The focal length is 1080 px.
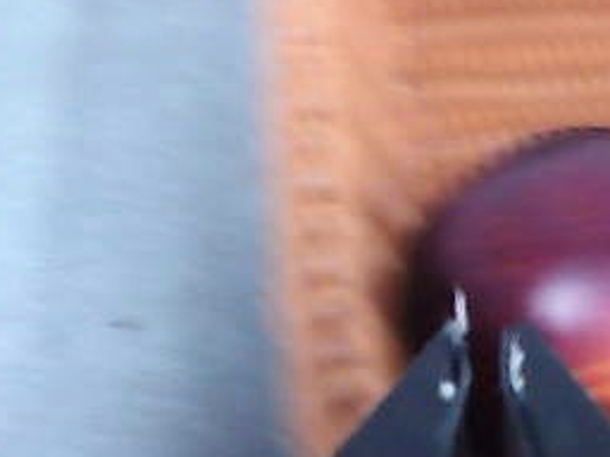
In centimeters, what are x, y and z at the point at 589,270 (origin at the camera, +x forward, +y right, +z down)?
(19.1, 5.1, 0.8)

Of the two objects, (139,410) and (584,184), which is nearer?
(584,184)

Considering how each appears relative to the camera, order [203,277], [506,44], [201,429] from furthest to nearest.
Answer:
[506,44] > [203,277] > [201,429]

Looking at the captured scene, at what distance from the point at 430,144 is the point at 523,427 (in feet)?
0.609

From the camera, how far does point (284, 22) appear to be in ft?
0.775

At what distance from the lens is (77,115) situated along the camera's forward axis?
1.014 ft

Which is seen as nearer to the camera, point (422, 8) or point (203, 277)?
point (203, 277)

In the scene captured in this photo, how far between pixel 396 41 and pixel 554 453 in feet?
0.705

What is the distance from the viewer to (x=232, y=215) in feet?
0.943

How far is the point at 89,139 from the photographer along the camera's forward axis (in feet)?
0.998

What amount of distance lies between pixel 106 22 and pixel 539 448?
0.258 metres

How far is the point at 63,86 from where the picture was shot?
315 millimetres

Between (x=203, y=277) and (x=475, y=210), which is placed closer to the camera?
(x=475, y=210)

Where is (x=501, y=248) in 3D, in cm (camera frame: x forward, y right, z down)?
(19.6, 3.5, 0.4)

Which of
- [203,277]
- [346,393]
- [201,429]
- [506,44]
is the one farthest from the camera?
[506,44]

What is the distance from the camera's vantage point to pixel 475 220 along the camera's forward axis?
0.666ft

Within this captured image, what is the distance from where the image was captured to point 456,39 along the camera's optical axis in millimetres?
305

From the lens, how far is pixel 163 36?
1.067 feet

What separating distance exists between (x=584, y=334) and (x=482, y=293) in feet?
0.065

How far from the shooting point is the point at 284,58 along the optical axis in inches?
9.07

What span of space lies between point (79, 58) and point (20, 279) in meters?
0.074

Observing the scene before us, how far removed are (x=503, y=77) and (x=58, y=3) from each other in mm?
135

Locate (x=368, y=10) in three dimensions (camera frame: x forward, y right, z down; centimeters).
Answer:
(28.5, 1.6, -5.8)
